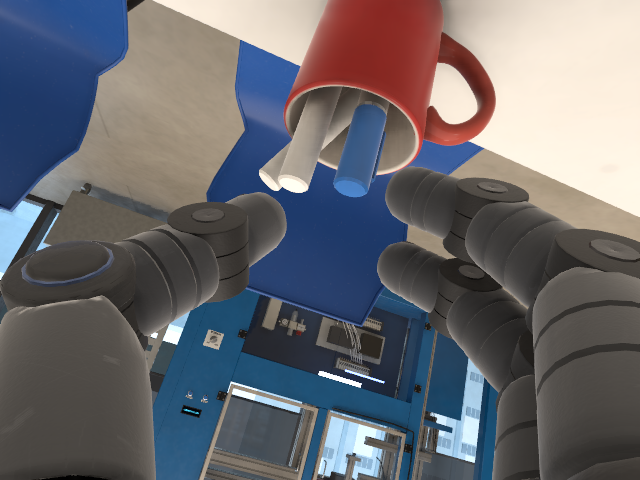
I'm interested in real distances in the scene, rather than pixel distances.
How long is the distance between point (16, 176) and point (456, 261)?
838 millimetres

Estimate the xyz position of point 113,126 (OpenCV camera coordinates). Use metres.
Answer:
(-1.022, -0.562, 1.993)

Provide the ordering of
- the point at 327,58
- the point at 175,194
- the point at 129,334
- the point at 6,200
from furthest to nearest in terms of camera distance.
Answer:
the point at 175,194 → the point at 6,200 → the point at 327,58 → the point at 129,334

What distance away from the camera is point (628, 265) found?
0.268 feet

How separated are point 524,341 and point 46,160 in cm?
85.7

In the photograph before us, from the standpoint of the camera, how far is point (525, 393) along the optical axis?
0.306ft

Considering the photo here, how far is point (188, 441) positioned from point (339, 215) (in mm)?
1973

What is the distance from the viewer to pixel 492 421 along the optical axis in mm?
2795

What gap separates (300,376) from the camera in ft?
8.268

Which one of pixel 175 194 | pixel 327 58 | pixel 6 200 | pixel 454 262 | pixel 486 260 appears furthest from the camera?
pixel 175 194

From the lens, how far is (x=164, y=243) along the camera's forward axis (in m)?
0.107

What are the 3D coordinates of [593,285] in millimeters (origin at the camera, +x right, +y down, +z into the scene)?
(51, 8, 75)

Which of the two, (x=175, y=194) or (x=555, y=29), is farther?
(x=175, y=194)

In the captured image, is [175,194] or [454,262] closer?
[454,262]

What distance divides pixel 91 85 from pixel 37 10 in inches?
5.86

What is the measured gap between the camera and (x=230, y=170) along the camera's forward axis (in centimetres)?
79.9

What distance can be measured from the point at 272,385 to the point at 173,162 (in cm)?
142.9

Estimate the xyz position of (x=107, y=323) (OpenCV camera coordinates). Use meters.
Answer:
(-0.041, 0.016, 0.079)

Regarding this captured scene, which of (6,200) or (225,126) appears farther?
(225,126)

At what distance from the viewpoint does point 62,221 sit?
2646mm

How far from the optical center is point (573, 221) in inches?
66.69

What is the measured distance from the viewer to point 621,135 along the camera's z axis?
0.978ft

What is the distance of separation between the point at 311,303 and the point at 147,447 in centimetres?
75.9
